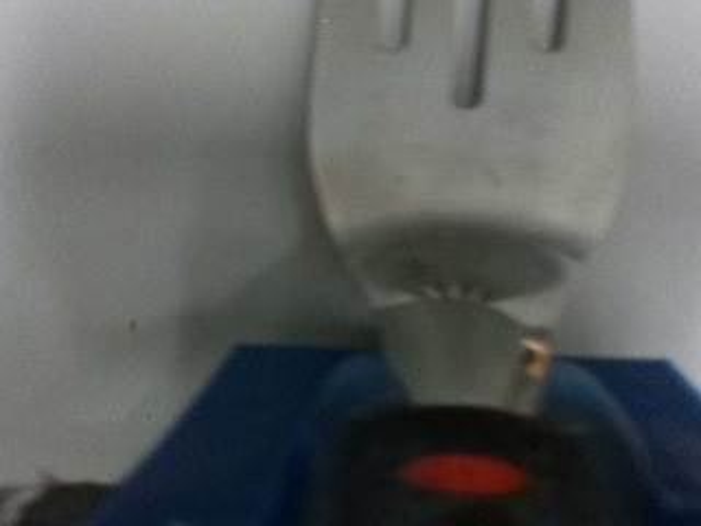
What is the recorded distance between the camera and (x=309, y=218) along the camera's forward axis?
93 millimetres

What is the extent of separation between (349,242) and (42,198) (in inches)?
1.75

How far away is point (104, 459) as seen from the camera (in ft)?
0.300

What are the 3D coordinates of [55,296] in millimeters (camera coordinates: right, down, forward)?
(-42, 5, 93)

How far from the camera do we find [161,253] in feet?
0.308

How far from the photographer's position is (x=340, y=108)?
90mm

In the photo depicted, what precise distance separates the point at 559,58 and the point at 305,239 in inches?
1.64

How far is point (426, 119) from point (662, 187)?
33 mm

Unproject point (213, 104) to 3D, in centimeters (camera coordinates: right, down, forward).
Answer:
(-2.1, -2.2, 9.5)

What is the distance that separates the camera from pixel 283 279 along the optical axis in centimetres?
9.3

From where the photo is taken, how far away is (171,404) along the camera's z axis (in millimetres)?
92

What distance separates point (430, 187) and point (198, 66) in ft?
0.125

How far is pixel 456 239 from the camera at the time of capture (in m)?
0.086

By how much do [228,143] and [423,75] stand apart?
29mm

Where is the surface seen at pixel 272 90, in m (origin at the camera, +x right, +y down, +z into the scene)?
(-0.013, -0.024, 0.095)

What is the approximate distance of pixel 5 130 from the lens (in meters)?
0.097

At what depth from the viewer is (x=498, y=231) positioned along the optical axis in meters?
0.086

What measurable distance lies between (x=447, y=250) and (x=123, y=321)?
0.150 feet
